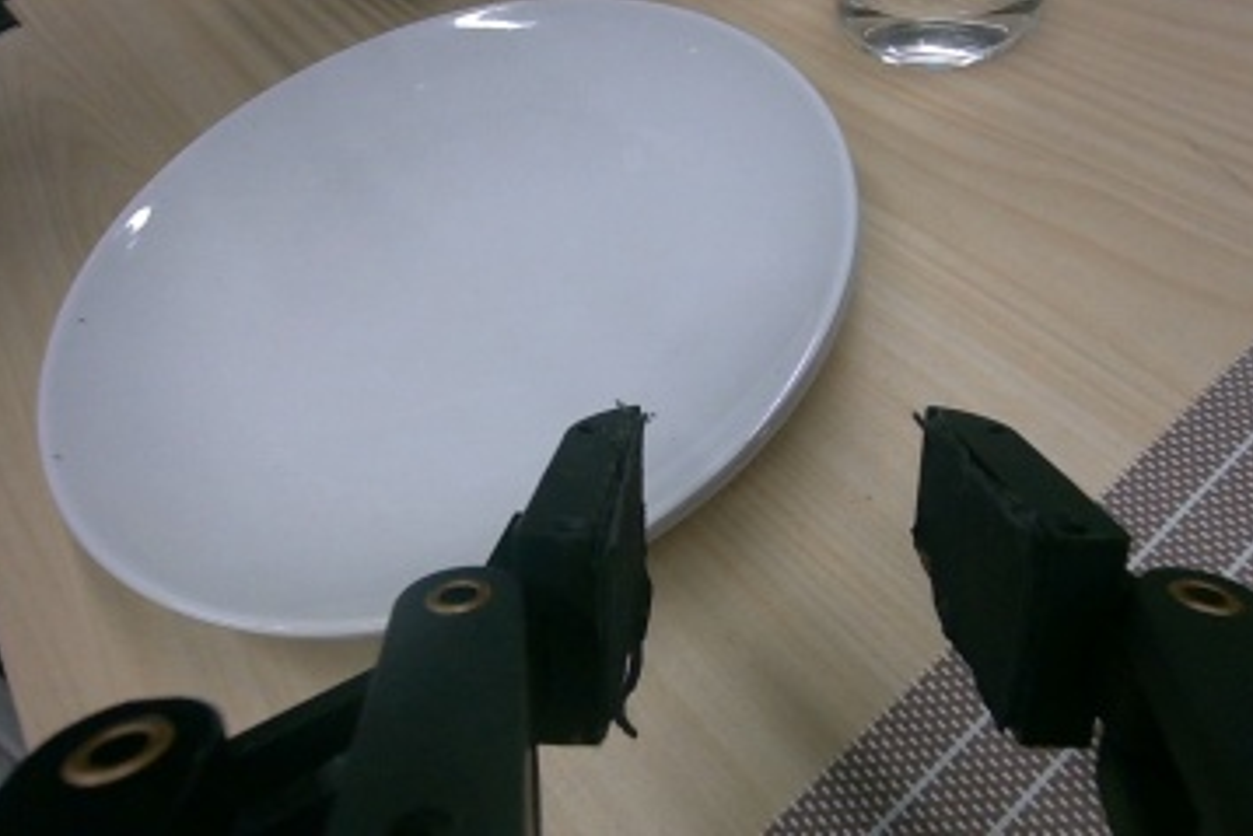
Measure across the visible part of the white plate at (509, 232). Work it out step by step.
Real span ≈ 19.3 cm
Edges: (42, 451), (848, 167)
Apparent span = √((848 - 42)² + (451 - 167)²) = 855 px
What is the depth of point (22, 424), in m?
0.208
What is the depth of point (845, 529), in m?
0.157
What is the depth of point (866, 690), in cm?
14.0
